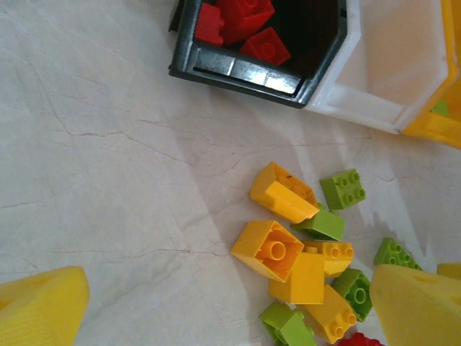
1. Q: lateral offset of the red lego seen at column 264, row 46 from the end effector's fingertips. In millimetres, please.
33 millimetres to the right to line up with the red lego seen at column 264, row 46.
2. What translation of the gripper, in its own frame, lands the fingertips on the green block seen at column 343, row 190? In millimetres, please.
Measured from the fingertips in the gripper's frame, the green block seen at column 343, row 190 lies 109 millimetres to the right, 57 millimetres down and 162 millimetres forward.
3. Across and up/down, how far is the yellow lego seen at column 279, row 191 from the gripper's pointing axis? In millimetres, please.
To line the gripper up with the yellow lego seen at column 279, row 191 in its own frame, it should move 40 millimetres to the right and 35 millimetres down.
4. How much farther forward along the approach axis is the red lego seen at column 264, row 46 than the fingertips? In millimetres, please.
Looks like 200 millimetres.
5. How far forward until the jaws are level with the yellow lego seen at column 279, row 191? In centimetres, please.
Estimated 12.1 centimetres.
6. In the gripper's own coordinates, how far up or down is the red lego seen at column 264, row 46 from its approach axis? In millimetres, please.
In the gripper's own frame, the vertical correction needed to align with the red lego seen at column 264, row 46 is 64 millimetres up.
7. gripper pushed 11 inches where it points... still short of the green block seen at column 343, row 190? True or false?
false
